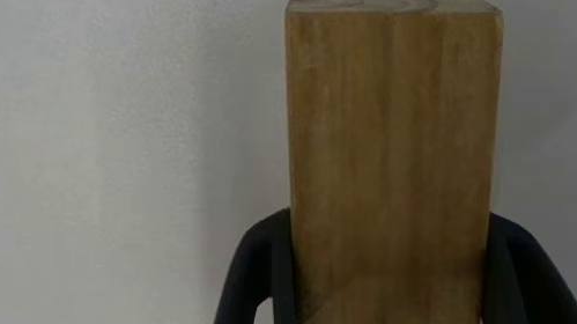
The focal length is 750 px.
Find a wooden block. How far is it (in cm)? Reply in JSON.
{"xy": [391, 52], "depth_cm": 9.6}
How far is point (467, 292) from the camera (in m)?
0.110
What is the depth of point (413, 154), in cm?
10.2
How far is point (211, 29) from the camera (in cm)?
12.1
